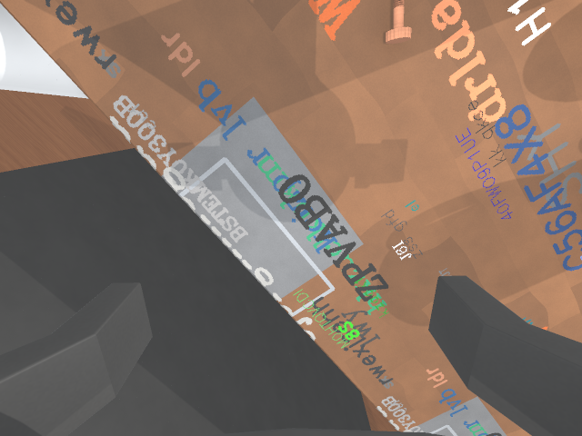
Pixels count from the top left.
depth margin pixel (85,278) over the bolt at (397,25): 12.0 inches.
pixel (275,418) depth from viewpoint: 25.7 inches.
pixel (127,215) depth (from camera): 25.6 inches.
